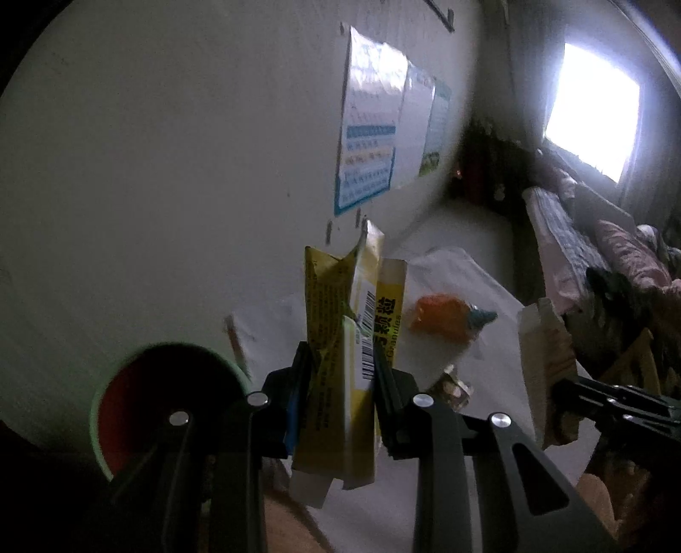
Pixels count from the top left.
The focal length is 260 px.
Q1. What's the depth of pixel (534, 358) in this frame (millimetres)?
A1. 135mm

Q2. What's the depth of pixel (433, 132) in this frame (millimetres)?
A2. 1216mm

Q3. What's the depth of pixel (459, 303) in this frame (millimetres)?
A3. 385mm

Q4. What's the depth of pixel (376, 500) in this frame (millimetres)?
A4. 209mm

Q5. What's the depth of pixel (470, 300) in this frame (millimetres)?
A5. 468mm

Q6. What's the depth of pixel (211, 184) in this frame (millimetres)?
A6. 402mm

